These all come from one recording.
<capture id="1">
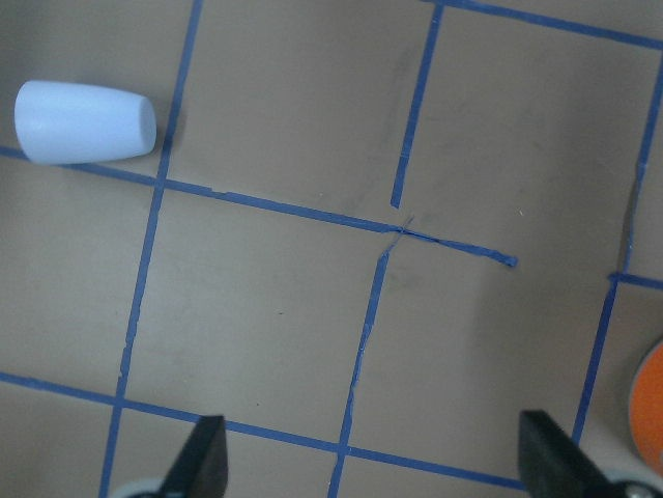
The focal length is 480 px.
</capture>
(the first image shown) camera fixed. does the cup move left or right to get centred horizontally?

Right

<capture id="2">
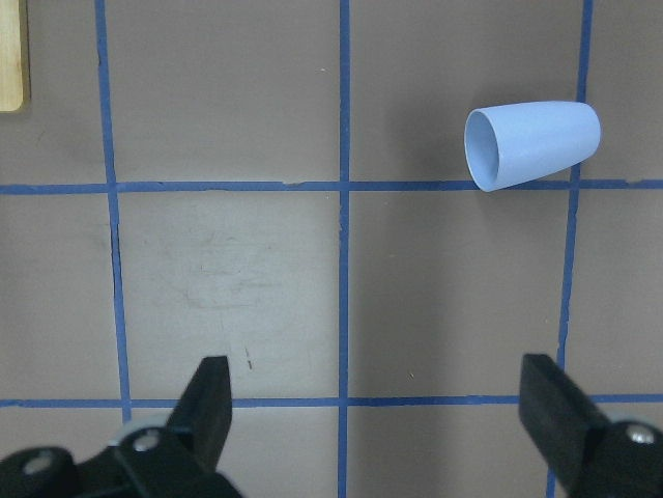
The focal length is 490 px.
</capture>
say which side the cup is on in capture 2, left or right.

Right

